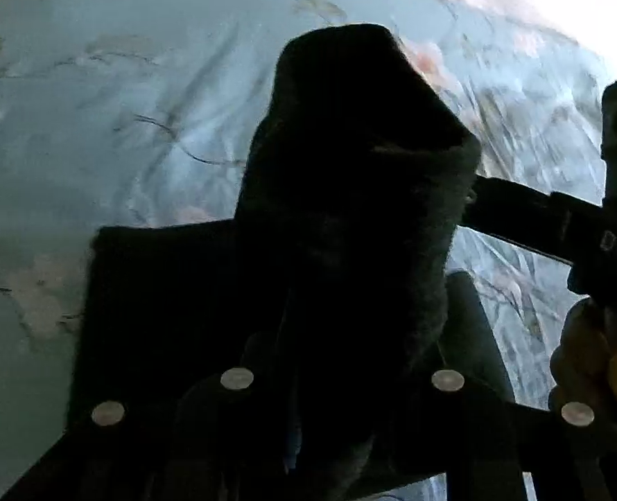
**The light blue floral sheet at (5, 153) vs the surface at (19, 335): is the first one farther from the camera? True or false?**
True

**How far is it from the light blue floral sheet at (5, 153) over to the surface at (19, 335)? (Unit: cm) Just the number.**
15.1

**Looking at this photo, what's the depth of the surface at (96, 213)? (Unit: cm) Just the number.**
27.3

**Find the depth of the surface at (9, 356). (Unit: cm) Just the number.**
20.5

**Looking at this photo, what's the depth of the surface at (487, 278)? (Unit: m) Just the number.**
0.328

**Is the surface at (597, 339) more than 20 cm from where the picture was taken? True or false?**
False

